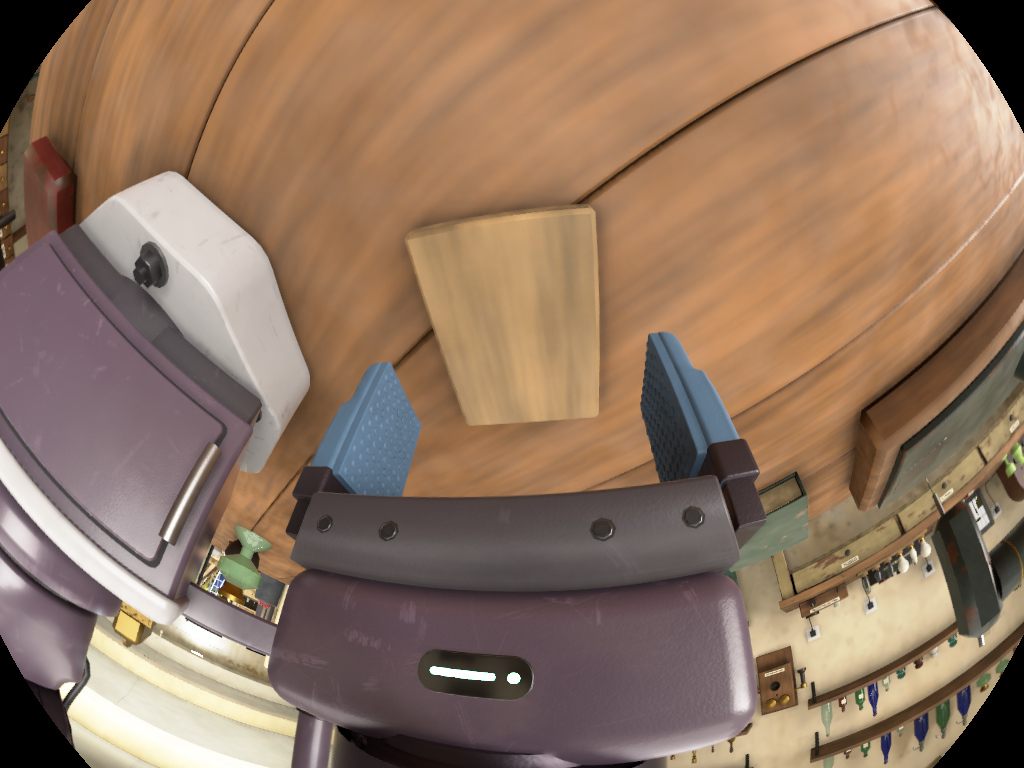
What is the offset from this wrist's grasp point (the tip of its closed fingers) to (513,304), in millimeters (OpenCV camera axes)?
(-3, -36, 19)

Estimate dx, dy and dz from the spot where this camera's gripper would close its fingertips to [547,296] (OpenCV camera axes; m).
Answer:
(0.012, -0.039, 0.016)

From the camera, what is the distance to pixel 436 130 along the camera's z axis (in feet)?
0.36

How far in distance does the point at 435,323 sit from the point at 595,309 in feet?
0.25

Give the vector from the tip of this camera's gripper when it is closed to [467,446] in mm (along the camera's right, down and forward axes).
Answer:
(-35, 44, 110)

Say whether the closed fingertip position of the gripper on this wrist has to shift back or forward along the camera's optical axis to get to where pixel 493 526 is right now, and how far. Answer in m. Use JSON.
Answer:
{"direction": "back", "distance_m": 0.069}

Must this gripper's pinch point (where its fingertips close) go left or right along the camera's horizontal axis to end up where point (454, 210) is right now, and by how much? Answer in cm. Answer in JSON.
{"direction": "left", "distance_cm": 2.8}

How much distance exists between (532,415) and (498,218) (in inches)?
4.42

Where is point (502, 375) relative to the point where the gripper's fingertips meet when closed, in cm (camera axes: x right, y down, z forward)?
(-0.8, -0.5, 4.8)

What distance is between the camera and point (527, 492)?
280 millimetres

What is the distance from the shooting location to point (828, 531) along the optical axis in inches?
53.15

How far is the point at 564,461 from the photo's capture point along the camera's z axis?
0.25 metres

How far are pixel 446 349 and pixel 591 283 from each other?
0.254 ft

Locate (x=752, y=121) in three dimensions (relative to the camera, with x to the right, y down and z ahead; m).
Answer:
(0.103, -0.113, 0.090)

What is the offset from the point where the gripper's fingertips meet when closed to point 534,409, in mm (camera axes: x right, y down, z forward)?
(9, 14, 63)

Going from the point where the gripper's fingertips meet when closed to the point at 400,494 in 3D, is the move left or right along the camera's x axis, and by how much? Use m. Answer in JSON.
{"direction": "left", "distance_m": 0.046}

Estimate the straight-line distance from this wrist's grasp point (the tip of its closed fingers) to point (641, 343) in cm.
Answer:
8.2

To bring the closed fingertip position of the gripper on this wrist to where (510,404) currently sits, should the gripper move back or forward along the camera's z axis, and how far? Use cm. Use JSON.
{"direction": "forward", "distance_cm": 6.2}

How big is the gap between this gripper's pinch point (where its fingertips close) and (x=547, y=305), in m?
0.04

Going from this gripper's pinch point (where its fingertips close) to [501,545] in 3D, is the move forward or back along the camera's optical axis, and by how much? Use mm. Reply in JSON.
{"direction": "back", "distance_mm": 72}
